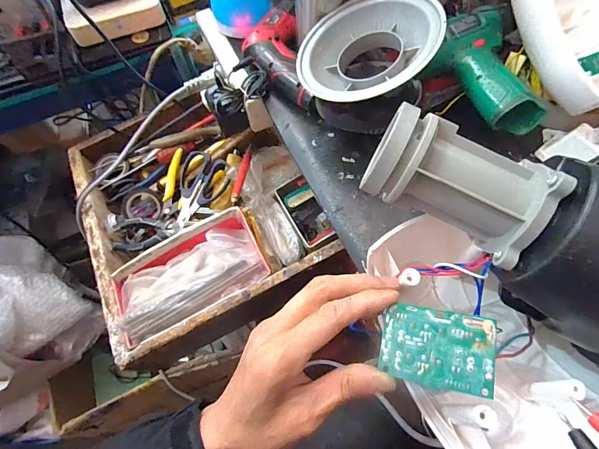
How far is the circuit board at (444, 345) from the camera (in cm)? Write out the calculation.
Edge pixels: (380, 340), (495, 360)
Physical size: about 7.7 cm
Size in pixels = sqrt((495 - 380)^2 + (360 - 340)^2) = 117 px
Focal length: about 360 px
Distance from the camera = focal length * physical size / size in pixels = 360 * 7.7 / 117 = 23.7 cm
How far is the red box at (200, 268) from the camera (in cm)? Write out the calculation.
Edge pixels: (117, 321), (259, 247)
Physical size: about 22.5 cm
Size in pixels = sqrt((259 - 117)^2 + (321 - 247)^2) = 160 px
Distance from the camera = focal length * physical size / size in pixels = 360 * 22.5 / 160 = 50.6 cm
